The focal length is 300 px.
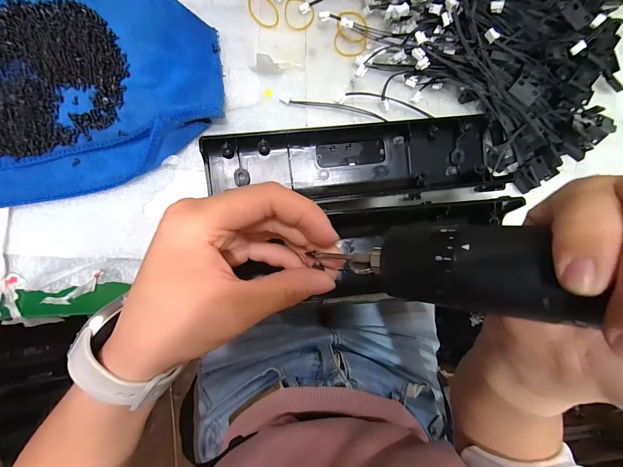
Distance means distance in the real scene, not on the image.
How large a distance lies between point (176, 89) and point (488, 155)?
0.922 ft

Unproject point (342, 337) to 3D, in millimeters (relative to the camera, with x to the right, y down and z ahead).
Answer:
(45, 143, 420)

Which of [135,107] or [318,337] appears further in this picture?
[318,337]

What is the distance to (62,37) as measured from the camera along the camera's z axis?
0.770ft

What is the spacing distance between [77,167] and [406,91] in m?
0.290

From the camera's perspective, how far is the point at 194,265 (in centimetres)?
14.2

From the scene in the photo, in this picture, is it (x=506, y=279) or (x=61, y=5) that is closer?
(x=506, y=279)

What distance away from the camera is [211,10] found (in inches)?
10.24

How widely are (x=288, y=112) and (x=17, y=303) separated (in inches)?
10.30

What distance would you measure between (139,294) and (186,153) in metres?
0.143

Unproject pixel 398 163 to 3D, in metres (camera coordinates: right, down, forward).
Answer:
(0.078, -0.062, 0.264)

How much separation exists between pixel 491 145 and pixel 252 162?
223mm

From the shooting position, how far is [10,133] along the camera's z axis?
230mm

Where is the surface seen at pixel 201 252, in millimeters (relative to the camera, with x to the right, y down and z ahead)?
(-50, 9, 140)

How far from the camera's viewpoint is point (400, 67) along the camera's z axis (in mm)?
270

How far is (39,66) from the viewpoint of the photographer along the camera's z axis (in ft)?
0.783

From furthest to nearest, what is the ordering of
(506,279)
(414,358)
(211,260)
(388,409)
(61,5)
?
(414,358) > (388,409) > (61,5) > (211,260) > (506,279)

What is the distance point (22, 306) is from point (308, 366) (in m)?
0.280

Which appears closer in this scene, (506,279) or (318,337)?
(506,279)

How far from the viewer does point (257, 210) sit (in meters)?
0.142

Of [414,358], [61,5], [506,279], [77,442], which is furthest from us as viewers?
[414,358]

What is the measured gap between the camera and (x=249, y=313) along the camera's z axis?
150 mm

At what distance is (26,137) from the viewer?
234 mm
